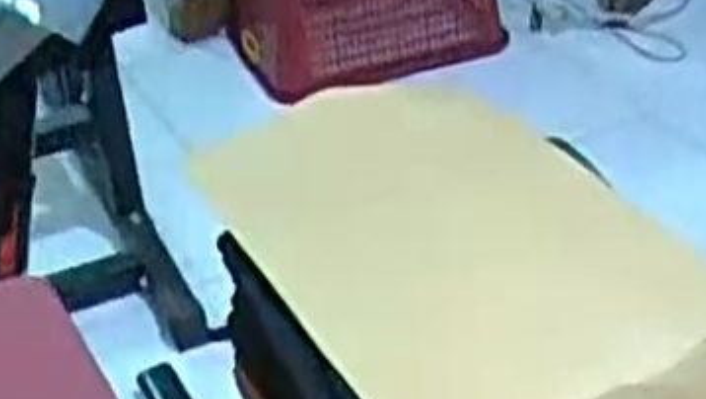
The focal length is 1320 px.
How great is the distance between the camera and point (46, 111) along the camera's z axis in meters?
2.180

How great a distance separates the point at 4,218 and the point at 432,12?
153.2 centimetres

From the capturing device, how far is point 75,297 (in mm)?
2045

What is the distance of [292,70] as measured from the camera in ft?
9.397

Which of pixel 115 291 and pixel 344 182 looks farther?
pixel 115 291

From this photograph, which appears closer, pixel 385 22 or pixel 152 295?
pixel 152 295

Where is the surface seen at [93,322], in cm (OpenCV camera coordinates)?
(-40.3, 19.1, 205.5)

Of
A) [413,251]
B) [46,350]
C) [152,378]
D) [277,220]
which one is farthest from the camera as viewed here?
[152,378]

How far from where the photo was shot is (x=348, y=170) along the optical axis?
4.555 feet

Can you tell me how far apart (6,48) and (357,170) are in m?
0.370

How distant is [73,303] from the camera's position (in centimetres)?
205.1

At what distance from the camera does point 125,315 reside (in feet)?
6.834

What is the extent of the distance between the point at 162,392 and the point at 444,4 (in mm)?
1293

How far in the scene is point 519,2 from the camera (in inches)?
109.40

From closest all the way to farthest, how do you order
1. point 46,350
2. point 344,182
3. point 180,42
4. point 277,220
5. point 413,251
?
point 46,350, point 413,251, point 344,182, point 277,220, point 180,42

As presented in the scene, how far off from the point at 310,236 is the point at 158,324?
582 millimetres

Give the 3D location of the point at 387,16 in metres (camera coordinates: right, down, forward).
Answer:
(0.073, -0.388, 2.784)

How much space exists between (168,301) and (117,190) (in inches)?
16.41

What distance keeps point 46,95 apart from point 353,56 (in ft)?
3.058

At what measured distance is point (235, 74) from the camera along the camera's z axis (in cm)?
274.8

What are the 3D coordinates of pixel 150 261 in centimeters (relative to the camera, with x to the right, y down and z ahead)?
(-31.7, 9.7, 206.9)

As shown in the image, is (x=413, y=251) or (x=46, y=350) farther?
(x=413, y=251)

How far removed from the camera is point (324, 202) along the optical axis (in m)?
1.522
